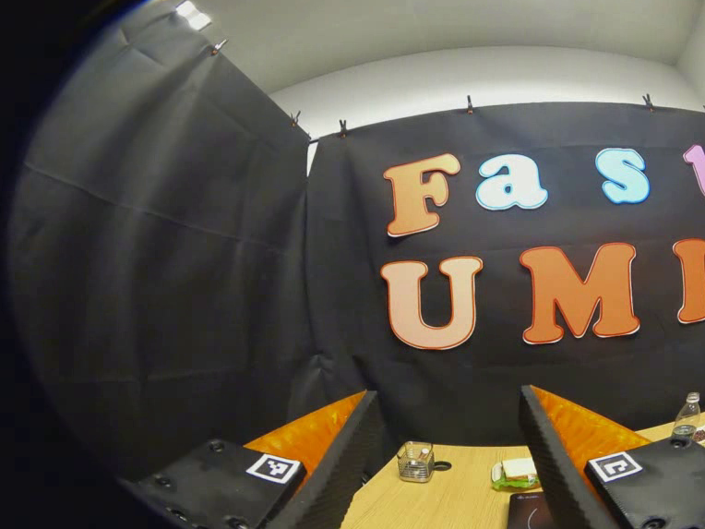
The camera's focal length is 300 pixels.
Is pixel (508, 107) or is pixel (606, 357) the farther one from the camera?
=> Pixel (508, 107).
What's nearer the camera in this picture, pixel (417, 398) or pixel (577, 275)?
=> Pixel (577, 275).
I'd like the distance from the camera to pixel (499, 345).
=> Around 69.8 cm.
